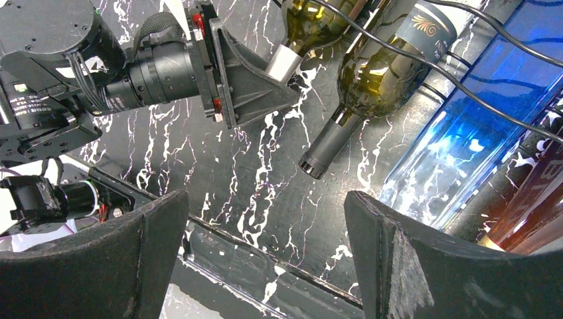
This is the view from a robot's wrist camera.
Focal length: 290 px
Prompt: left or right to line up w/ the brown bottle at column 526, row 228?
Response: right

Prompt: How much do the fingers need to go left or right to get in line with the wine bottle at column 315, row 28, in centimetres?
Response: right by 4 cm

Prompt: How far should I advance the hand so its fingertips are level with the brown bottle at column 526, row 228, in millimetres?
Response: 25 mm

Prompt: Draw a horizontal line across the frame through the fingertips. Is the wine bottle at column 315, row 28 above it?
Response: yes

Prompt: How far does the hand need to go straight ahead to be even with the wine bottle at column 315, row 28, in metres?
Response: 0.20 m

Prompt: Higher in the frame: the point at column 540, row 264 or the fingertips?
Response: the fingertips

